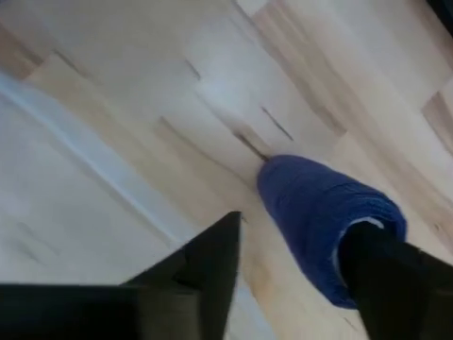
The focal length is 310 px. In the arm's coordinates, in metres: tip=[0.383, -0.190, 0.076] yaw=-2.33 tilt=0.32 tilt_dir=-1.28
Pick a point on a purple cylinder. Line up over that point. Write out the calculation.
Purple cylinder: at (322, 222)
Spot straight below the gripper: (290, 223)
Gap right in the picture ≈ 0.005 m
Gap up in the picture ≈ 0.005 m
Picture right, in the arm's axes = (cos(yaw), sin(yaw)) = (cos(-2.33), sin(-2.33)) = (-0.688, -0.725)
Picture up, in the arm's axes = (-sin(yaw), cos(yaw)) = (0.725, -0.688)
Move = gap right × picture right + gap up × picture up = 0.005 × (-0.688, -0.725) + 0.005 × (0.725, -0.688) = (0.000, -0.007) m
Goal = tip + move = (0.383, -0.190) + (0.000, -0.007) = (0.383, -0.197) m
Distance to move = √(0.000² + (-0.007)²) = 0.007 m
Already lined up (within 0.02 m)? 0.007 < 0.02, so yes
